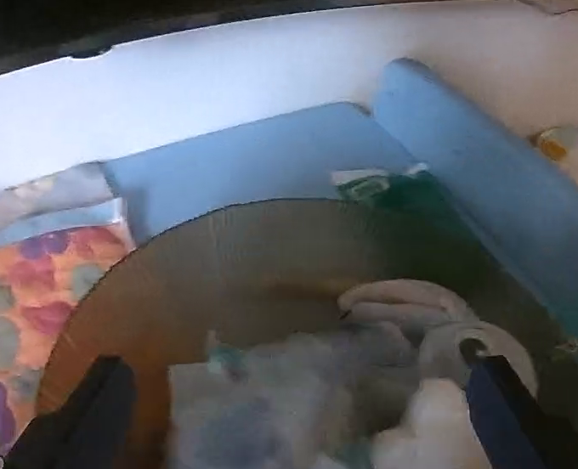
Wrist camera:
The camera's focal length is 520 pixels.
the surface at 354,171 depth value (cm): 44.4
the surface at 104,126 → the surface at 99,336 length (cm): 23.7
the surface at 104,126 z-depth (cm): 41.5
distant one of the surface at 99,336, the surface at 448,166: surface at 448,166
